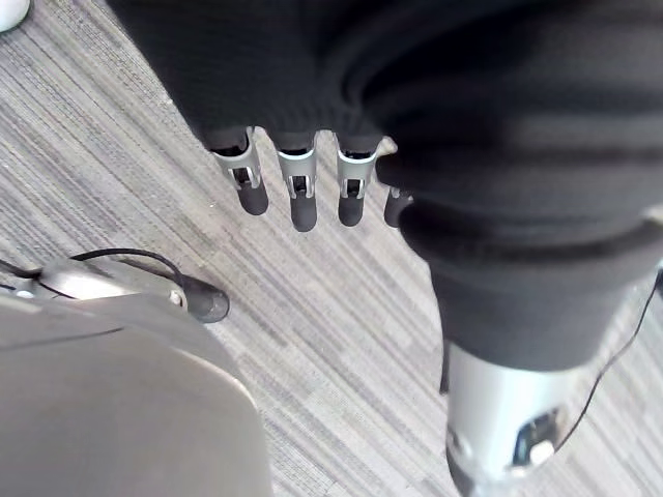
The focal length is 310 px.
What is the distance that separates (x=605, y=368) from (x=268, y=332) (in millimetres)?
923

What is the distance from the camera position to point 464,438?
0.098 metres

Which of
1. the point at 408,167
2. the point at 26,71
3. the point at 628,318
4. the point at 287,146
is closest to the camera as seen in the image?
the point at 408,167

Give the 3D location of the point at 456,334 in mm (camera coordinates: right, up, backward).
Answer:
(31, -20, -82)

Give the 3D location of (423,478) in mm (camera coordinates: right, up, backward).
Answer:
(186, -477, -688)

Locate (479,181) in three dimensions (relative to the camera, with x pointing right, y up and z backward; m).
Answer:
(0.025, 0.014, -0.055)

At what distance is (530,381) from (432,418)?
0.713m

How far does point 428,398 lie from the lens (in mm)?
691

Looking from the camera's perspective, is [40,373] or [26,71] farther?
[26,71]

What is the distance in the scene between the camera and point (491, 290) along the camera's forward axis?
68mm

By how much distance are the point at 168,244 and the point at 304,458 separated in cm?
47.1

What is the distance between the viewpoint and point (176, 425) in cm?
9.6

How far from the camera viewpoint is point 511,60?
4.4cm

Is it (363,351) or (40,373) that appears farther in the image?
(363,351)

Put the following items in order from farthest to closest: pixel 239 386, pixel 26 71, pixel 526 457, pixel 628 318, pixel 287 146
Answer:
1. pixel 628 318
2. pixel 26 71
3. pixel 239 386
4. pixel 287 146
5. pixel 526 457

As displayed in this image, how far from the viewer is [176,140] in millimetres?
532

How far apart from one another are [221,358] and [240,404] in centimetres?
4.1

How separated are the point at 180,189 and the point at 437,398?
0.671m

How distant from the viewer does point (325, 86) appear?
0.225 ft

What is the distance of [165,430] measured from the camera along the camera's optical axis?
0.090 m

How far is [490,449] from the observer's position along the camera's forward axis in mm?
93

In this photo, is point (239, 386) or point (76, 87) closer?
point (239, 386)

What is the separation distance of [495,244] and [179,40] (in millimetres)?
80
